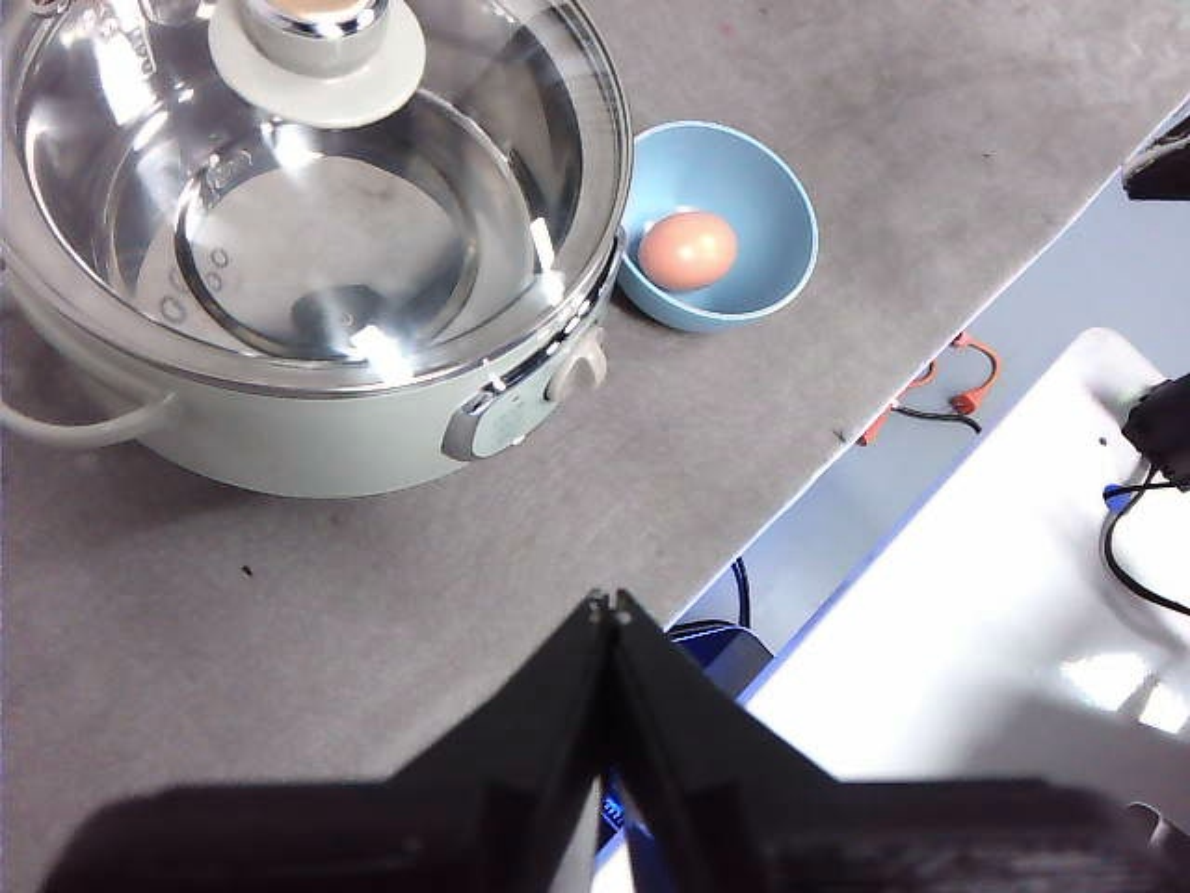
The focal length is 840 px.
how far apart the egg at column 688, row 252 and the lid at column 317, row 196
190 mm.
Quick check: width of the egg?
55 mm.
